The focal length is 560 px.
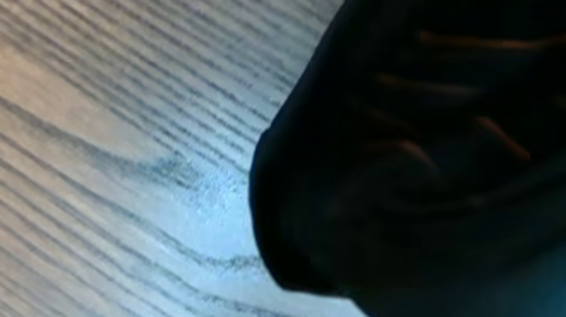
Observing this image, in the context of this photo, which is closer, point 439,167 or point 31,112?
point 439,167

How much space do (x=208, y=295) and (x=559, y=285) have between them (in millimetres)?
76

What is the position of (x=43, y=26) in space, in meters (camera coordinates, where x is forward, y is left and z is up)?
(0.120, 0.054, 0.030)

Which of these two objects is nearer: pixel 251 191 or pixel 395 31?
pixel 395 31

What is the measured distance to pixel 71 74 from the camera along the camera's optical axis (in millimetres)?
123

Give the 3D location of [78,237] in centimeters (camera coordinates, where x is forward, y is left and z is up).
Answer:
(14.3, 5.5, -2.1)

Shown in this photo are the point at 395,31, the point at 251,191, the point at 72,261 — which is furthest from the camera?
the point at 72,261

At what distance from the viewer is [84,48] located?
12.0 centimetres

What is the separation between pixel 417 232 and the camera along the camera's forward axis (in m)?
0.114

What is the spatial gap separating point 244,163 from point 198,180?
0.013 meters

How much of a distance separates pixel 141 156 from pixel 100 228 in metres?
0.026

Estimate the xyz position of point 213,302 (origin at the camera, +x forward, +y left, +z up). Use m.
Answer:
(0.140, 0.018, -0.036)

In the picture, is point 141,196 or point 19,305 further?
point 19,305

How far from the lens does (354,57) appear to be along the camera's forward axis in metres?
0.105

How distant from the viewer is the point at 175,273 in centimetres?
14.0

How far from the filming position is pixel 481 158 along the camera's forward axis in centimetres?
10.7

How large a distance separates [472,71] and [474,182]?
0.82 inches

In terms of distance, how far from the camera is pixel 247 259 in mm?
132

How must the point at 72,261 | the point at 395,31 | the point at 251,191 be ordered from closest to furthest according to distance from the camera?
the point at 395,31 < the point at 251,191 < the point at 72,261

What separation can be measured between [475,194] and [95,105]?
83 mm

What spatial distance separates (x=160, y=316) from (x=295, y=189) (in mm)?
58

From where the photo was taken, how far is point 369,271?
119 millimetres

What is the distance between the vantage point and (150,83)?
0.120 metres
